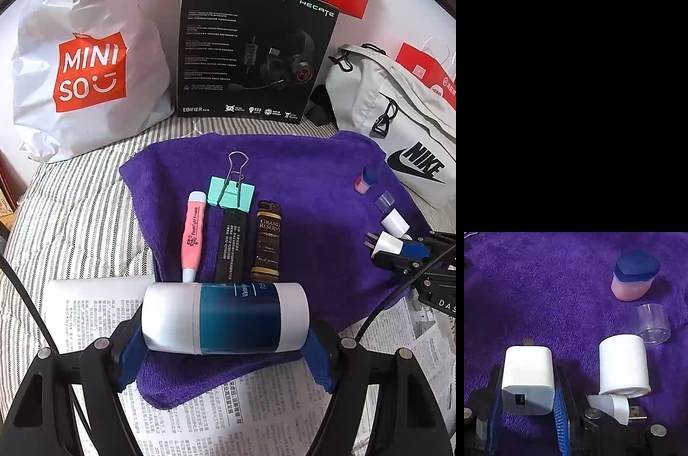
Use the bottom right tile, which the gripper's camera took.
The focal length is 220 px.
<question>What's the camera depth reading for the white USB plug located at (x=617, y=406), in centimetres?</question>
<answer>The white USB plug located at (x=617, y=406) is at a depth of 10.9 cm.</answer>
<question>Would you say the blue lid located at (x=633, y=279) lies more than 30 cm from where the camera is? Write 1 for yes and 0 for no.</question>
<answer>0</answer>
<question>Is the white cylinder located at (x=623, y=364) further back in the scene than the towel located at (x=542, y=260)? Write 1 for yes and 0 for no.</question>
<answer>0</answer>
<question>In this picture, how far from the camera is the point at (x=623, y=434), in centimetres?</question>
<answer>From the viewpoint of this photo, the point at (x=623, y=434) is 8.0 cm away.</answer>
